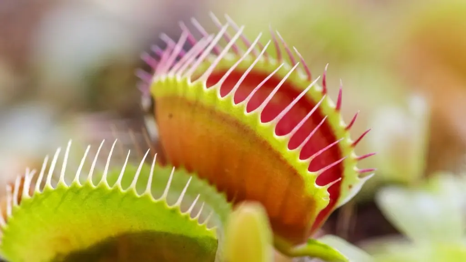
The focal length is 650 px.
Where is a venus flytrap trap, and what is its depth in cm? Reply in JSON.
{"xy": [255, 129], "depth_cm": 6.0}
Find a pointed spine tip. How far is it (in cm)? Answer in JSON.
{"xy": [325, 80], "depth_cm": 6.5}
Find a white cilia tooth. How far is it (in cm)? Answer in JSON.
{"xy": [238, 63], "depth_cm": 6.5}
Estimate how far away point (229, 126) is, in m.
0.062
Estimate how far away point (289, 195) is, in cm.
6.2
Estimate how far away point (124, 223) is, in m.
0.060
